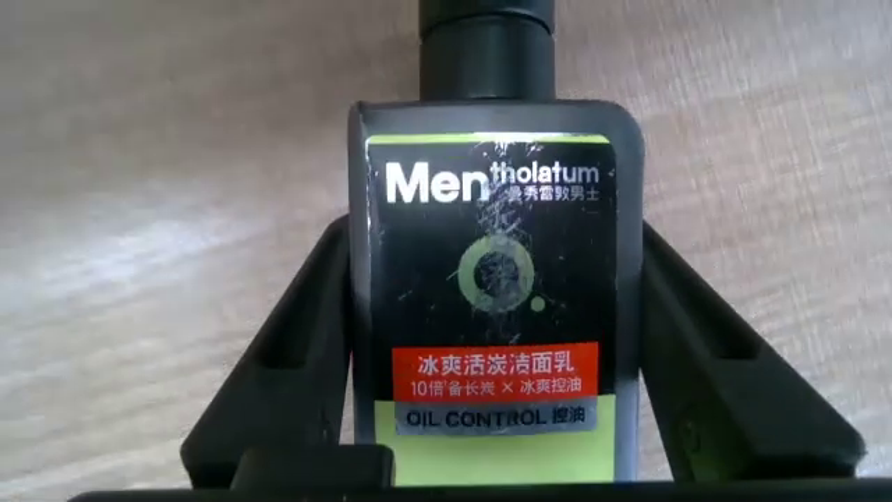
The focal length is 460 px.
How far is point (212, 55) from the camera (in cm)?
14.5
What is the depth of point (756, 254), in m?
0.149
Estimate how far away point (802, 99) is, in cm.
15.0
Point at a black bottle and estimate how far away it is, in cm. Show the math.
Position in the image: (496, 168)
Edge pixels: (352, 244), (641, 239)
Span in the image = √((641 - 352)² + (244 - 239)²) = 289 px
Real span ≈ 6.1 cm
Distance from the camera = focal length × real span / span in the image = 460 × 6.1 / 289 = 9.7 cm
